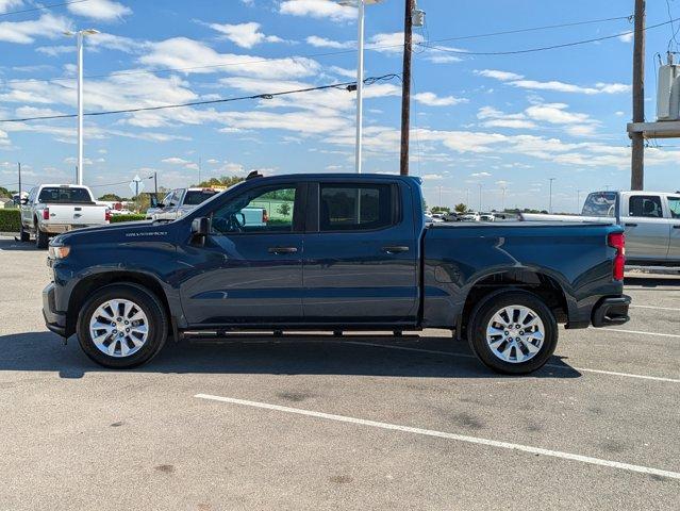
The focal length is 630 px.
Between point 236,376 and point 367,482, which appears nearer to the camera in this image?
point 367,482

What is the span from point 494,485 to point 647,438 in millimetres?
1508

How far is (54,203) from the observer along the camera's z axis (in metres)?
18.8

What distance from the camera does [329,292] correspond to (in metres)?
6.01

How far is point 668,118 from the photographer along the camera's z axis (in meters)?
18.8

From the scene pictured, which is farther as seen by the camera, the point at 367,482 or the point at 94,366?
the point at 94,366

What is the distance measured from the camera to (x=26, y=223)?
21344mm

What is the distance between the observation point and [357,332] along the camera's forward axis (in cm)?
653

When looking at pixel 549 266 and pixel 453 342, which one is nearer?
pixel 549 266

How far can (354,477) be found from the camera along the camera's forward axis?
373cm

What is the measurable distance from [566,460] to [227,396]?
106 inches

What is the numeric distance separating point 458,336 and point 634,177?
50.9 ft

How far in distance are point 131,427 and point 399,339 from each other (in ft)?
8.58

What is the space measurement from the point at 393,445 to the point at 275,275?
7.49 ft

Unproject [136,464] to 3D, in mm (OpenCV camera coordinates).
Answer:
(-1248, 1284, 3873)

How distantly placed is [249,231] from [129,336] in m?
1.52

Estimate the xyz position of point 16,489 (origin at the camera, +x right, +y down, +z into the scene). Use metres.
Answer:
(-1.81, 1.31, 3.54)

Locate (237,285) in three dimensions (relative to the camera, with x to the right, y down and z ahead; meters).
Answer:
(-0.97, 0.29, 5.98)

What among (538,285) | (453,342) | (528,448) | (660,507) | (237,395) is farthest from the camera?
(453,342)

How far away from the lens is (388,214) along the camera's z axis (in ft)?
20.0

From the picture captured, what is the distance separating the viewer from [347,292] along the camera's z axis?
6.02m

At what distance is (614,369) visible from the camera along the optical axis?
6371mm

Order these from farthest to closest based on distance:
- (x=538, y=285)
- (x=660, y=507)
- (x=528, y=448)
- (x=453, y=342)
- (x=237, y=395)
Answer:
(x=453, y=342) → (x=538, y=285) → (x=237, y=395) → (x=528, y=448) → (x=660, y=507)
